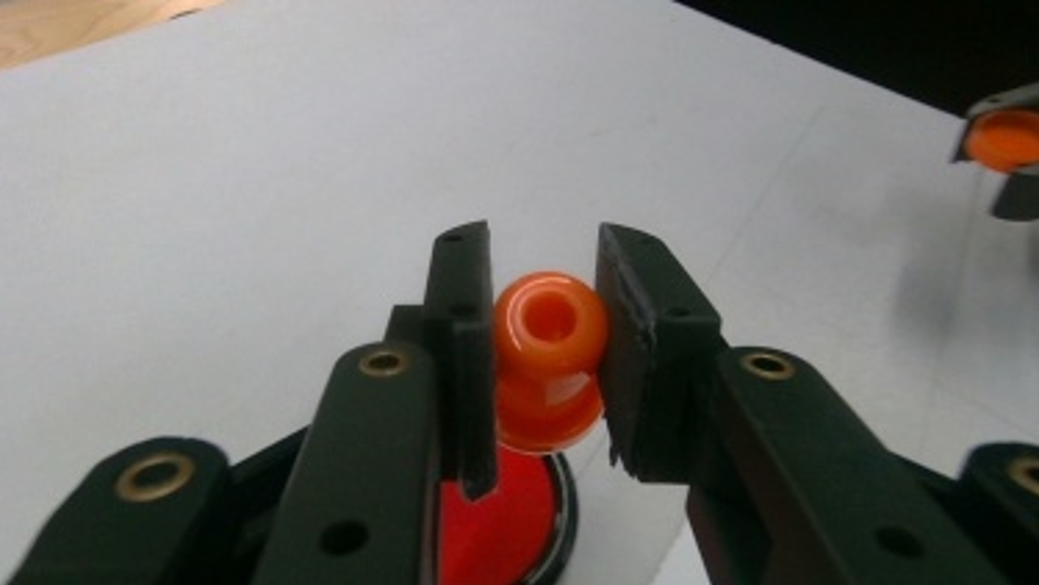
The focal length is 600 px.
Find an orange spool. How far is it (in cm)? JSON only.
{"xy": [547, 311], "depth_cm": 10.1}
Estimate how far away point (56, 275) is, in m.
0.193
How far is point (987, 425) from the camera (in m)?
0.219
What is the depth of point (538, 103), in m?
0.308
